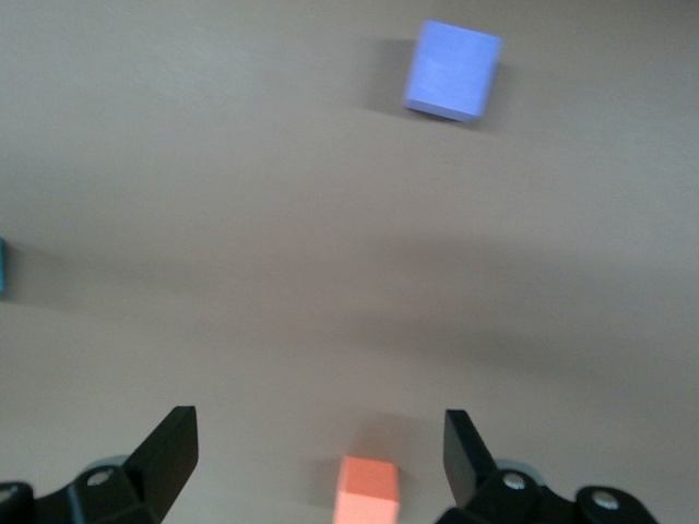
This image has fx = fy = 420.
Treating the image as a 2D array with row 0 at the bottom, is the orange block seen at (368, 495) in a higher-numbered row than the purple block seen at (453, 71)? no
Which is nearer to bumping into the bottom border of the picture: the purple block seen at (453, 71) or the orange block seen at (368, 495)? the orange block
